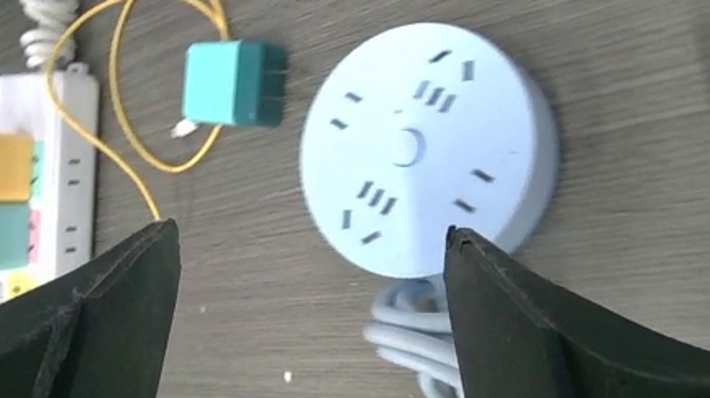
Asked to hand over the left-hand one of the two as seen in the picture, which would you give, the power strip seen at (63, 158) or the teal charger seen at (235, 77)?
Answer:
The power strip.
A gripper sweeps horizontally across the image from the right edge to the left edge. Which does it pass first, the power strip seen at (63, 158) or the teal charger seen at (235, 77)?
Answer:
The teal charger.
